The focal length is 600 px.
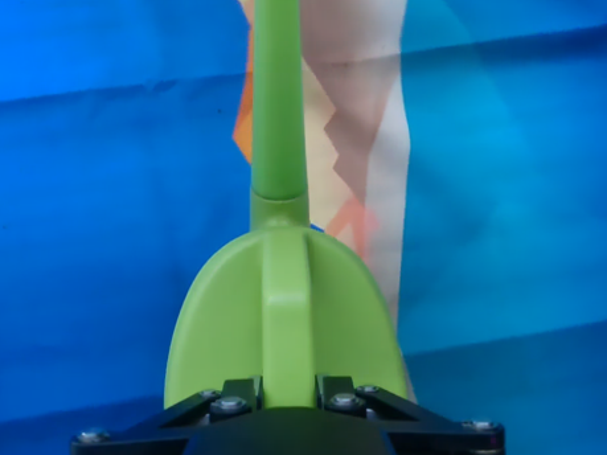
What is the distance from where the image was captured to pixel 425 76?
0.456 meters

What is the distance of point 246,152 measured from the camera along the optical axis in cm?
45.0

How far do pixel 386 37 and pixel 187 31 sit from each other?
0.498ft

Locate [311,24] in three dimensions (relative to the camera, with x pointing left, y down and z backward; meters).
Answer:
(-0.006, -0.155, -0.454)

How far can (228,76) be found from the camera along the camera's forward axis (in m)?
0.451

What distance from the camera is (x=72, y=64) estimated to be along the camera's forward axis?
17.57 inches

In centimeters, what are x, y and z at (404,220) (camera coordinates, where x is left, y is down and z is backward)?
(-7.6, -0.6, -45.2)

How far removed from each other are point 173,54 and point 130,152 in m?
0.081

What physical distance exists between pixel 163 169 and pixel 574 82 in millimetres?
320

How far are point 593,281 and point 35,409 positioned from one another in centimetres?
42.2

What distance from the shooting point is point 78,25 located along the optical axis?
0.448 meters

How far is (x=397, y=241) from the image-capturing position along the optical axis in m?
0.451

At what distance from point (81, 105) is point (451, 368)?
13.35 inches

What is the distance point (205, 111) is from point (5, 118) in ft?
0.483

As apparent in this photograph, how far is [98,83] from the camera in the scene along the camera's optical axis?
0.446m

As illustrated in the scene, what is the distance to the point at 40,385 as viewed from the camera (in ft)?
1.426

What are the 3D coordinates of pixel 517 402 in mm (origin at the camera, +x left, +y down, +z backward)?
(-159, 130, -449)

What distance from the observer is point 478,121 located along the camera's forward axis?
457 mm
